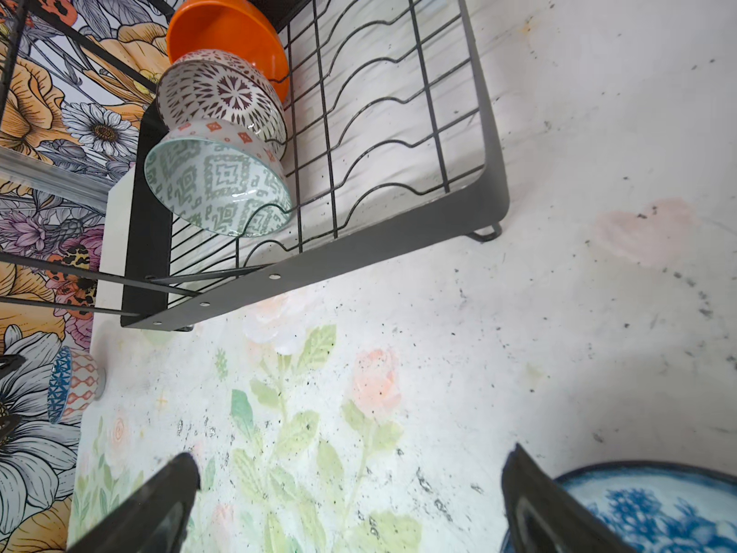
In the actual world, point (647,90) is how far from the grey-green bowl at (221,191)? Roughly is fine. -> 32 cm
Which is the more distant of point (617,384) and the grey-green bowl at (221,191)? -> the grey-green bowl at (221,191)
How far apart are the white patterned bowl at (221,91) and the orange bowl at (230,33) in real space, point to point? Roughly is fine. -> 5 cm
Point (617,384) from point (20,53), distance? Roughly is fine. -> 75 cm
